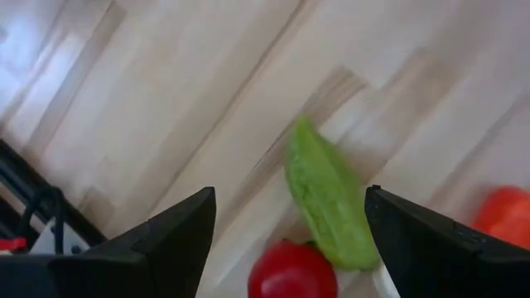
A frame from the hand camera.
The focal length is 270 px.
Along the tool axis, the green cucumber at x=330, y=208 sits beyond the tool tip by 7 centimeters.
Before approaching the green cucumber at x=330, y=208, the arm must first move 4 centimeters right and 5 centimeters down.
